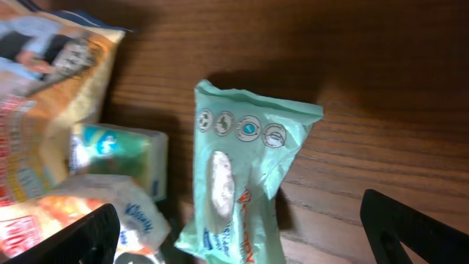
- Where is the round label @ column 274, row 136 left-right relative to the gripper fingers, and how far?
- 22 millimeters to the right
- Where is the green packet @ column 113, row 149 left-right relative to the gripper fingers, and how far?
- 86 millimeters to the left
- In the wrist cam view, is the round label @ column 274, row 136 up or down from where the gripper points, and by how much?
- 16 millimeters up
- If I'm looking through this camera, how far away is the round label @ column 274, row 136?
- 126 millimeters
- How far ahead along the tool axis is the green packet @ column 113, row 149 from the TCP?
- 76 millimeters
